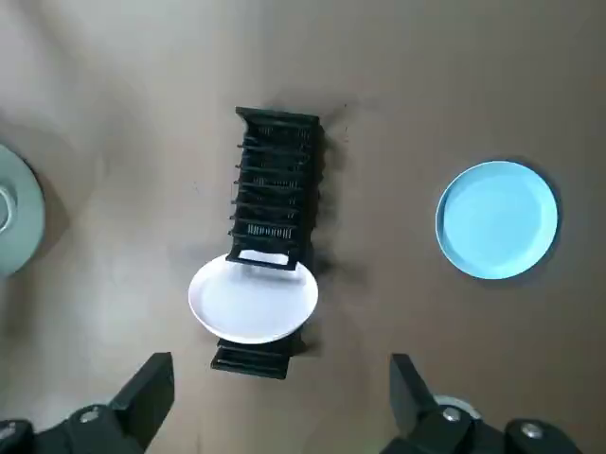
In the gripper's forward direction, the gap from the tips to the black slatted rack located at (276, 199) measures 0.42 m.
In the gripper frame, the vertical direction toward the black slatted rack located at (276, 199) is up.
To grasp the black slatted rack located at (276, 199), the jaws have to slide left.
